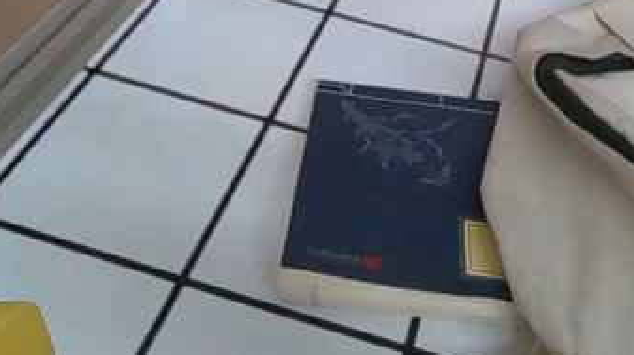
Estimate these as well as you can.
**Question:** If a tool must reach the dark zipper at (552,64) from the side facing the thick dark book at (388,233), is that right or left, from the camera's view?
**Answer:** Left.

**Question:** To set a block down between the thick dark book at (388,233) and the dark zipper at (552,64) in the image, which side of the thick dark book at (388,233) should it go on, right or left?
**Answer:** Right.

